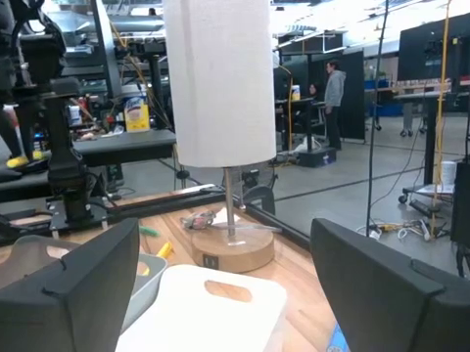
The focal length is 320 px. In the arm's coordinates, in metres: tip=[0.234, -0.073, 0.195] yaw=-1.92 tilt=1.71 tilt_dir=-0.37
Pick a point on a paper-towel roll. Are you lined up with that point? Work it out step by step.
Paper-towel roll: pixel (220, 60)
Going straight down, the gripper lands: below the picture
Offset right in the picture ≈ 0.029 m
Offset up in the picture ≈ 0.317 m
Picture right, in the arm's axes = (cos(yaw), sin(yaw)) = (cos(-1.92), sin(-1.92)) = (-0.342, -0.940)
Picture up, in the arm's axes = (-sin(yaw), cos(yaw)) = (0.940, -0.342)
Move = offset right · picture right + offset up · picture up = 0.029 · (-0.342, -0.940) + 0.317 · (0.940, -0.342) = (0.288, -0.136) m
New position = tip + move = (0.234, -0.073) + (0.288, -0.136) = (0.522, -0.209) m
Length of the move = √(0.288² + (-0.136)²) = 0.318 m
Lined up (within 0.02 m)? 0.318 ≥ 0.02, so no
